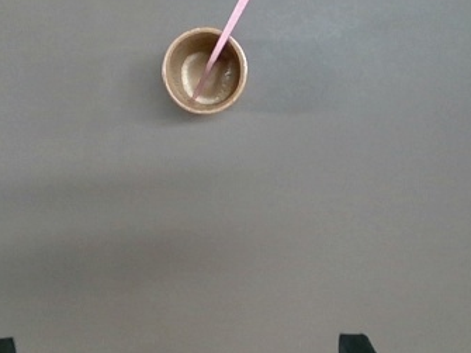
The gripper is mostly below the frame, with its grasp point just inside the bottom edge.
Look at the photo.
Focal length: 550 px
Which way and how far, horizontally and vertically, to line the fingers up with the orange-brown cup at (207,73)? Right: 0.3 inches, up: 3.5 inches
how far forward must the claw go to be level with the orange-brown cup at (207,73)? 16.9 inches
